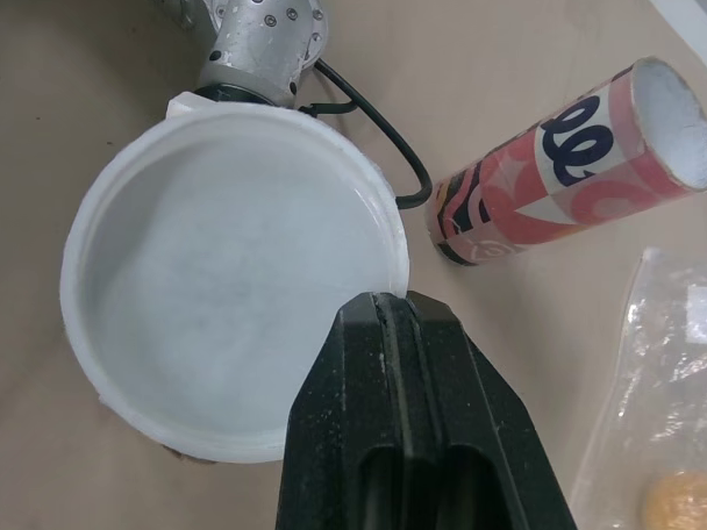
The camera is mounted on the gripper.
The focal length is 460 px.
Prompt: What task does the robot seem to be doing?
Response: handling a round white dish or lid

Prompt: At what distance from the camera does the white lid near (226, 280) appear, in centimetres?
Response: 11.1 cm

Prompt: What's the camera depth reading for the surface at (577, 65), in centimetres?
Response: 45.2 cm

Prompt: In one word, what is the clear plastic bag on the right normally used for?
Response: packaging

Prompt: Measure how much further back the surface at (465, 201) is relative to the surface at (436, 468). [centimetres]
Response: 21.7 cm

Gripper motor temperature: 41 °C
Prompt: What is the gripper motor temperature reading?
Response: The gripper motor temperature is 41 °C.

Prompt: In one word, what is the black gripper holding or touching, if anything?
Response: dish

